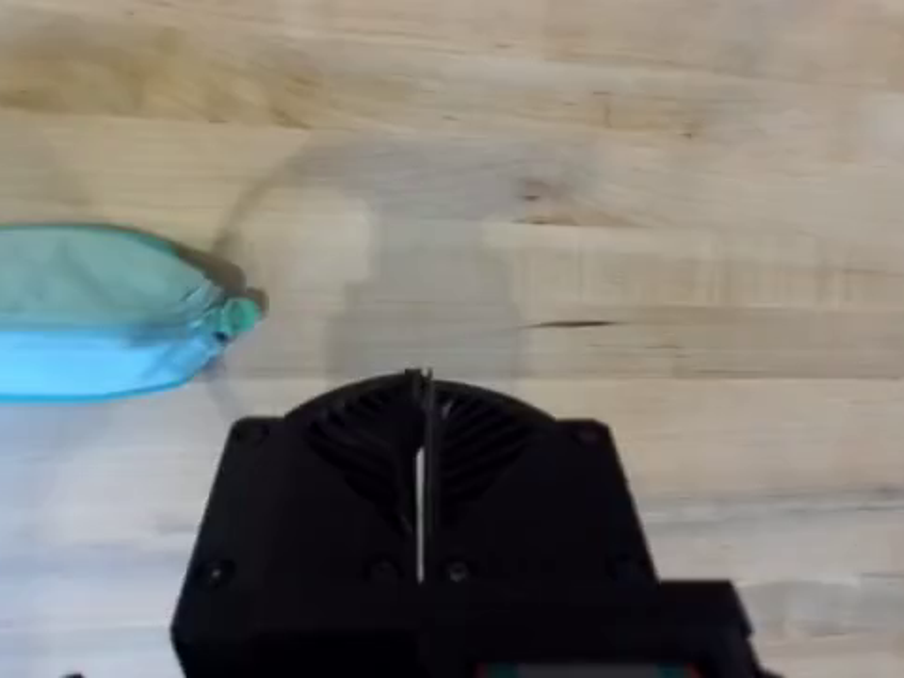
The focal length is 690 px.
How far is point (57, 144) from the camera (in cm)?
34.6
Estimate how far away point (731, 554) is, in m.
0.46
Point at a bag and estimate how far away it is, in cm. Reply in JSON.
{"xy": [4, 311], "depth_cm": 27.2}
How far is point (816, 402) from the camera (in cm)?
45.6
